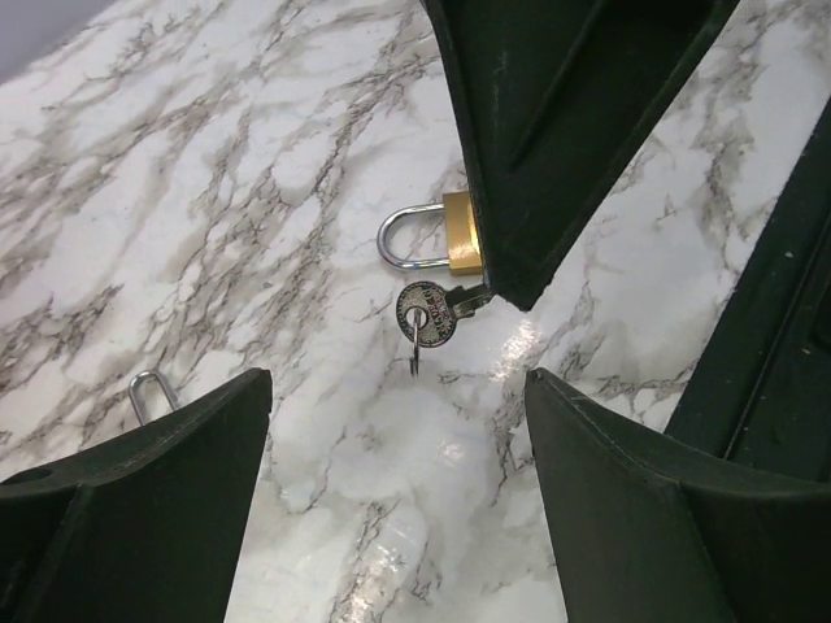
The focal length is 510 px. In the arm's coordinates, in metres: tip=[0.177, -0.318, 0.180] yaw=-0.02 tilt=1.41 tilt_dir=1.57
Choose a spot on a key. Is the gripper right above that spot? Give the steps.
Key: pixel (439, 308)
Where the gripper would land: (446, 495)
Offset right in the image ≈ 0.014 m
Offset up in the image ≈ 0.017 m
Image right, in the arm's axes = (cos(yaw), sin(yaw)) = (cos(-0.02), sin(-0.02)) = (1.000, -0.020)
Image up, in the arm's axes = (-sin(yaw), cos(yaw)) = (0.020, 1.000)
Move = offset right × image right + offset up × image up = 0.014 × (1.000, -0.020) + 0.017 × (0.020, 1.000) = (0.014, 0.017) m
New position = tip + move = (0.177, -0.318) + (0.014, 0.017) = (0.191, -0.301) m
Length of the move = √(0.014² + 0.017²) = 0.022 m
Lined up (within 0.02 m)? 0.022 ≥ 0.02, so no
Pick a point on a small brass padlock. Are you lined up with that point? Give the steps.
Small brass padlock: pixel (462, 260)
Where the gripper would land: (446, 495)
Offset right in the image ≈ 0.017 m
Offset up in the image ≈ 0.148 m
Image right, in the arm's axes = (cos(yaw), sin(yaw)) = (cos(-0.02), sin(-0.02)) = (1.000, -0.020)
Image up, in the arm's axes = (-sin(yaw), cos(yaw)) = (0.020, 1.000)
Move = offset right × image right + offset up × image up = 0.017 × (1.000, -0.020) + 0.148 × (0.020, 1.000) = (0.020, 0.148) m
New position = tip + move = (0.177, -0.318) + (0.020, 0.148) = (0.197, -0.170) m
Length of the move = √(0.020² + 0.148²) = 0.149 m
Lined up (within 0.02 m)? 0.149 ≥ 0.02, so no
